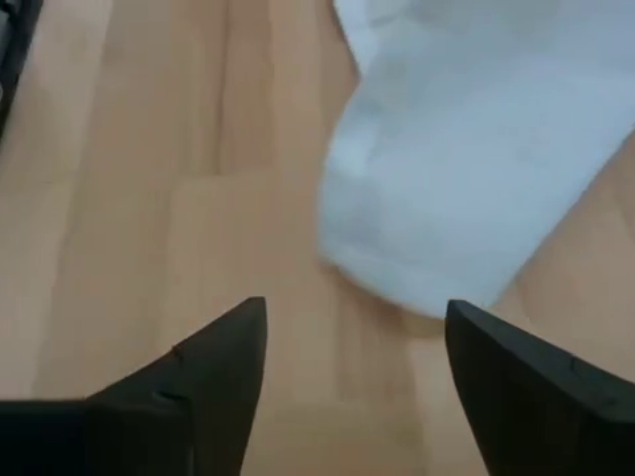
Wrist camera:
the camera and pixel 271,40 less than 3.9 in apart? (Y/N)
N
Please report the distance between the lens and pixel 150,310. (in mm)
~169 mm
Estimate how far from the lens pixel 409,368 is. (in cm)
~15.1 cm
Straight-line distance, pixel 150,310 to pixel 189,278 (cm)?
~1.9 cm
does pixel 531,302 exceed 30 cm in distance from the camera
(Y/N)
N
